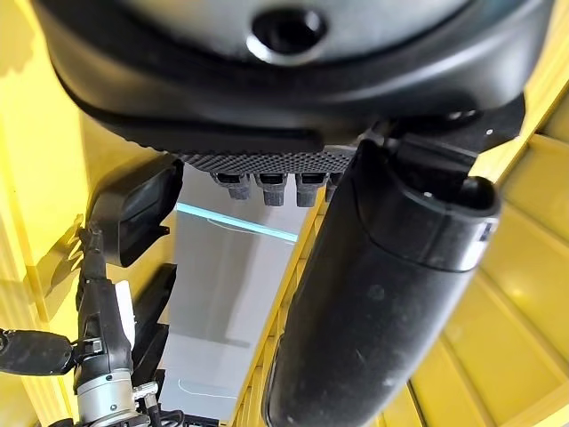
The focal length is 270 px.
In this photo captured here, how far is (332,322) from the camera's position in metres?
0.074

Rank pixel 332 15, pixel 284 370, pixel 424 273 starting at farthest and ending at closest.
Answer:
pixel 284 370 → pixel 424 273 → pixel 332 15

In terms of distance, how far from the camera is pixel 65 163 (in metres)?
0.295

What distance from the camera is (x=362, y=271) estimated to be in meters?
0.066

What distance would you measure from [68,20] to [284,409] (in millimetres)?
113

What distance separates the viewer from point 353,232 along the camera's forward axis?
0.063 metres

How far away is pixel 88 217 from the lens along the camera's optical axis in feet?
1.186

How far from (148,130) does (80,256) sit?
1.278ft

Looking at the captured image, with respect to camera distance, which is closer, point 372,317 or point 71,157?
point 372,317

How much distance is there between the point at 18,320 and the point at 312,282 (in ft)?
1.270

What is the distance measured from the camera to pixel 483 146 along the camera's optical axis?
0.055 metres

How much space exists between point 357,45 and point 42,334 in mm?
361

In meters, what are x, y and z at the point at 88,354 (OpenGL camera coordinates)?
(-0.209, -0.130, -0.269)

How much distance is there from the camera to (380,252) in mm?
62

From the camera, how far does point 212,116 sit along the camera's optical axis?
0.190 feet

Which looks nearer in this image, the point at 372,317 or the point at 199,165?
the point at 372,317

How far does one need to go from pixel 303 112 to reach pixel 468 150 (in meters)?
0.035

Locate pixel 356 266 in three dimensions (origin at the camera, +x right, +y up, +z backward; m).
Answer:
(0.015, -0.010, -0.065)

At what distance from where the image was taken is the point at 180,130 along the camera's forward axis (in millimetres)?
62

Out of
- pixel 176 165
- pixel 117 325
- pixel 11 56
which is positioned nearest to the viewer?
pixel 11 56

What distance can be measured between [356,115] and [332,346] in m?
0.059

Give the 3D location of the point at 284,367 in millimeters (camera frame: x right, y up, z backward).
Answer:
(-4, -46, -87)

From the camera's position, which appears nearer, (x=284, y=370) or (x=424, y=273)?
(x=424, y=273)
